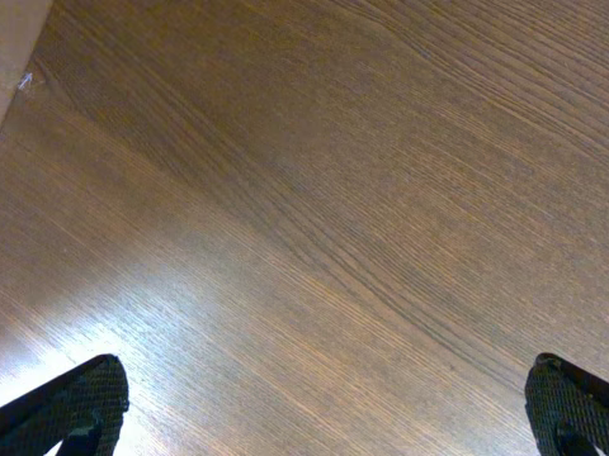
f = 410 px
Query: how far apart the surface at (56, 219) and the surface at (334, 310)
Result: approx 261mm
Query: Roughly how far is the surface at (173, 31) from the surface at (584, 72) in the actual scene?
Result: It comes to 303mm.
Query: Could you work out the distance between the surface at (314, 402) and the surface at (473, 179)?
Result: Roughly 210mm.
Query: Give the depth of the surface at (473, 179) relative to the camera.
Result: About 281mm from the camera.
